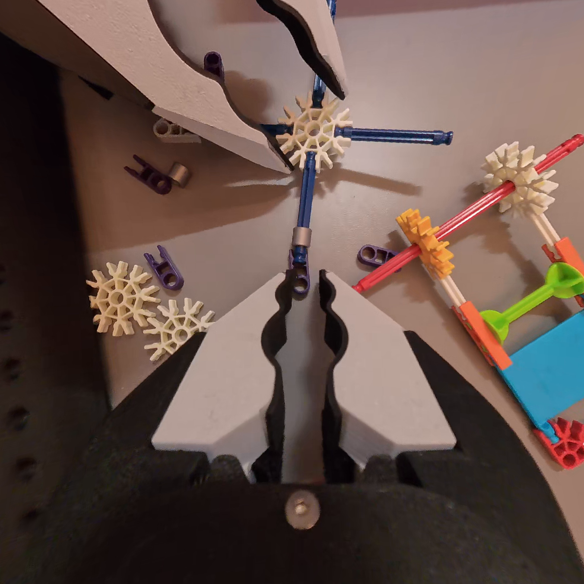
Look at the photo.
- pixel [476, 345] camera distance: 6.0 inches
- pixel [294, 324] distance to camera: 6.2 inches
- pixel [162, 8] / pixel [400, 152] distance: 6.2 inches
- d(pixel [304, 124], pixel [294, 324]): 3.9 inches
